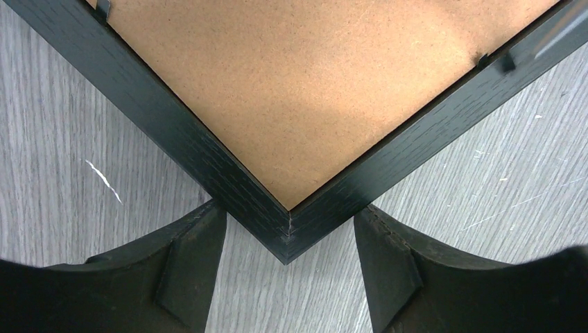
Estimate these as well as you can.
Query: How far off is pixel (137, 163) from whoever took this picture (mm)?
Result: Approx. 140 mm.
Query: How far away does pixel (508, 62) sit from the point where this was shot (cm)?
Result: Approx. 11.1 cm.
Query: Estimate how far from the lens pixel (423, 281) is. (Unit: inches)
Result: Approx. 2.7 in.
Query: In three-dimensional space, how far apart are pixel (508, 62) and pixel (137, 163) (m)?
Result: Approx. 0.161 m.
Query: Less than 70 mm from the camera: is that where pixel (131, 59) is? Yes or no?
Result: No.
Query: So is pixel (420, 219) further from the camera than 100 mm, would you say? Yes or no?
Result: Yes.
